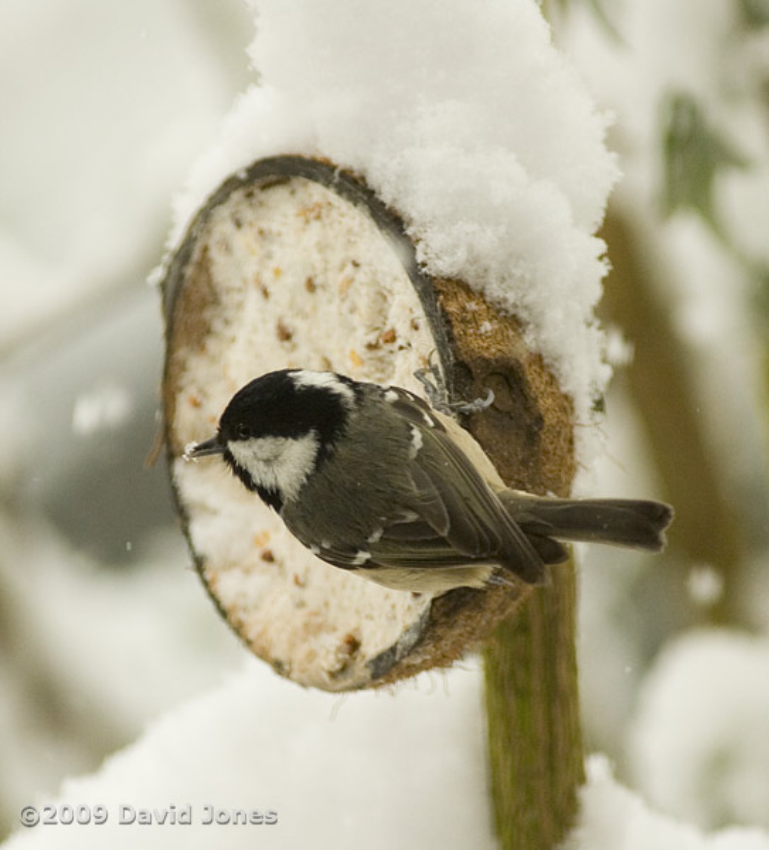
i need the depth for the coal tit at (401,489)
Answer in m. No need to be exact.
Approx. 0.32 metres

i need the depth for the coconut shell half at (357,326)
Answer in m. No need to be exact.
Approx. 0.34 metres

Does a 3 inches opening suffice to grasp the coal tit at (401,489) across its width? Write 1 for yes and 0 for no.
1

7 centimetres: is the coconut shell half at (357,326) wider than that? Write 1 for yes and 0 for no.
1

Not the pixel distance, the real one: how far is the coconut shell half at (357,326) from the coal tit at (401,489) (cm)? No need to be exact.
Approx. 4 centimetres

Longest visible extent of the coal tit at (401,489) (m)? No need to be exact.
Approx. 0.09 metres

